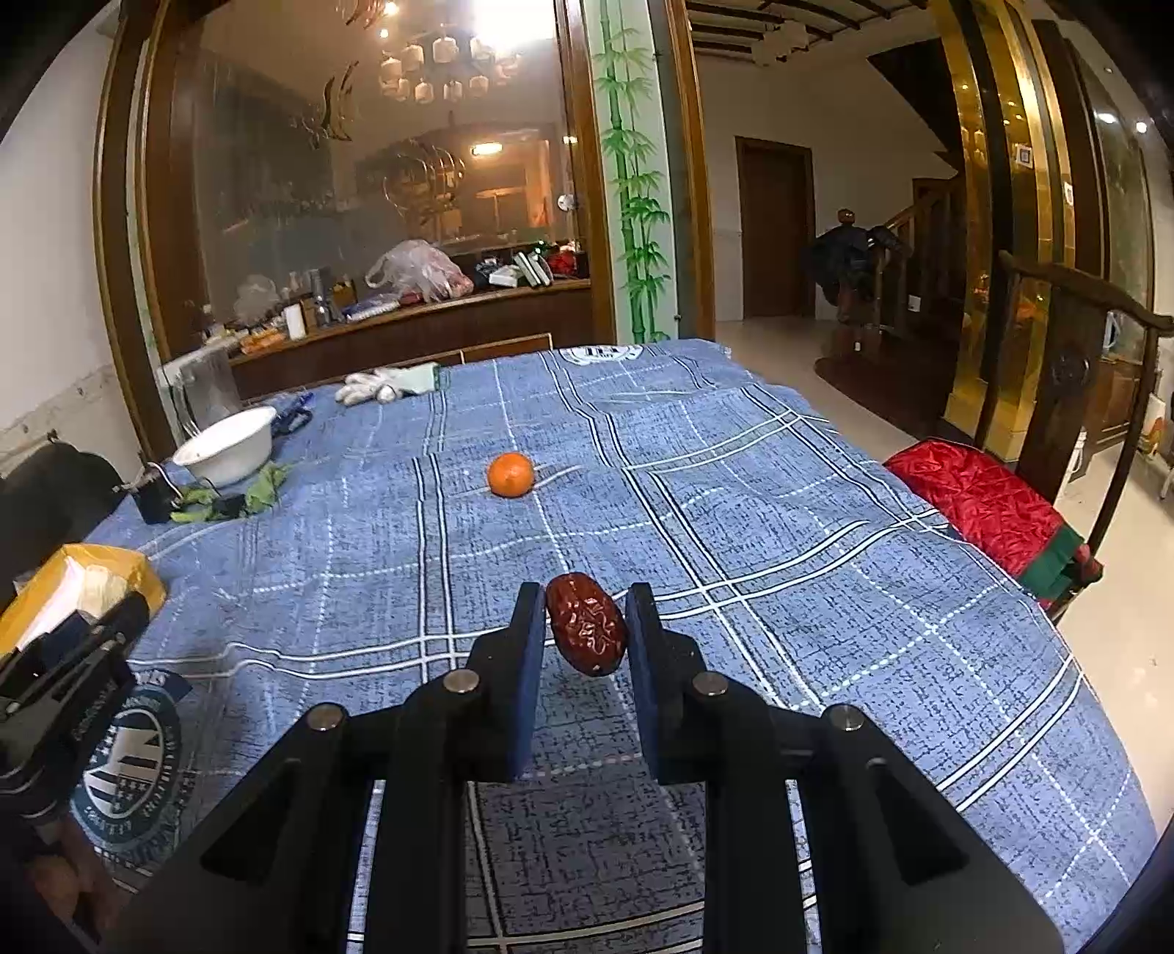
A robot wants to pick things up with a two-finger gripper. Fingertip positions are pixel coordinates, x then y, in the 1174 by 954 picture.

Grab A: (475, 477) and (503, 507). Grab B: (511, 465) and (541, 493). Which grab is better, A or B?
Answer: B

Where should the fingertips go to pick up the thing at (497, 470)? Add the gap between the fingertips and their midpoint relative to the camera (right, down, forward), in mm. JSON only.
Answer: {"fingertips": [[503, 508], [539, 462]], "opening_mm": 67, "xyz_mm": [-44, -1, 340]}

